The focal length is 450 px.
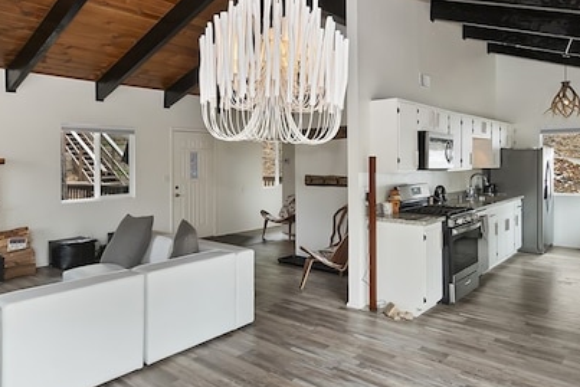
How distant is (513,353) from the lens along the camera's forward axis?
11.7ft

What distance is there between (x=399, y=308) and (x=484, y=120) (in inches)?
136

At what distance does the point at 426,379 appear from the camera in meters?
3.20

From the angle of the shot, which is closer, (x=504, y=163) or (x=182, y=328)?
(x=182, y=328)

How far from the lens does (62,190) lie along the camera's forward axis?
20.9 feet

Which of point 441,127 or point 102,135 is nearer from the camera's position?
point 441,127

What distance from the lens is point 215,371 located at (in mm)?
3290

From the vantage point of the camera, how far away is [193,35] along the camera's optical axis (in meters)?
5.88

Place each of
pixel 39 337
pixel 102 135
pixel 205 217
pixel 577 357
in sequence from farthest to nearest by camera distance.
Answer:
pixel 205 217, pixel 102 135, pixel 577 357, pixel 39 337

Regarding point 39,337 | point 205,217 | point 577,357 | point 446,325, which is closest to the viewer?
point 39,337

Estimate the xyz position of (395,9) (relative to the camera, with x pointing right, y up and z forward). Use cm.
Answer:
(119, 210, 500)

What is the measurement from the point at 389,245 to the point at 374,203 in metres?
0.43

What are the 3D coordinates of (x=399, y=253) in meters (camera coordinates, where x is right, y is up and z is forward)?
(1.06, -0.57, 4.47)

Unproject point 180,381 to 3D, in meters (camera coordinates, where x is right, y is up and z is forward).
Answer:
(-0.73, -1.25, 3.15)

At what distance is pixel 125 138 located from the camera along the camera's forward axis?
23.4ft

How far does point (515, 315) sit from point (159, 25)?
4.94 m

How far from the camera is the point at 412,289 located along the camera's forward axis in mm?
4379

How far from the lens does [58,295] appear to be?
2.81m

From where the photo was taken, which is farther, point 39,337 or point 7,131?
point 7,131

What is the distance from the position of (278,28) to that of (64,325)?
7.26 feet

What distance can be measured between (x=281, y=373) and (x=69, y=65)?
15.9ft

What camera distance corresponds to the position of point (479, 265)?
533cm

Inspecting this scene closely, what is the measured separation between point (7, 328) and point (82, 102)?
455 centimetres
